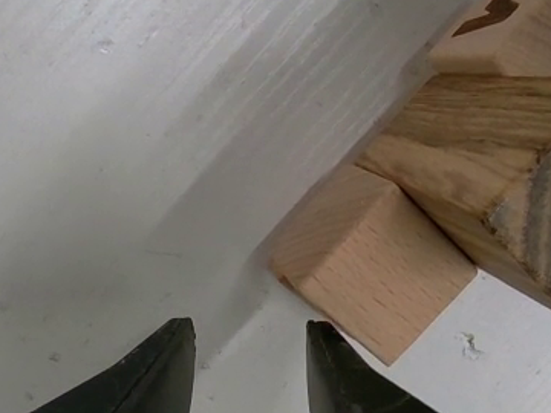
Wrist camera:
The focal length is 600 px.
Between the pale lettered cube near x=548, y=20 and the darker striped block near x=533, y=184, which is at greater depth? pale lettered cube
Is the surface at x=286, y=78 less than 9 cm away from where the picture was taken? No
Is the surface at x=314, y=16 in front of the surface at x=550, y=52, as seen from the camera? No
